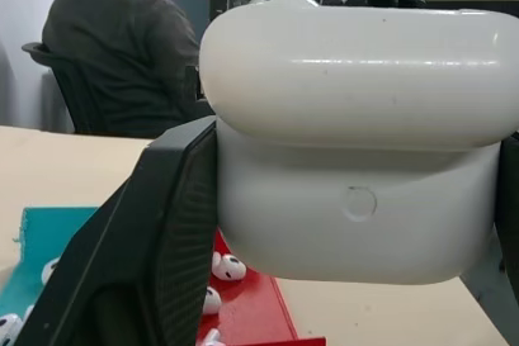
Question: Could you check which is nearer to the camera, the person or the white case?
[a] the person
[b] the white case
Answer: b

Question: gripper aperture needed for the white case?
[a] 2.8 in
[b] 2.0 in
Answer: b

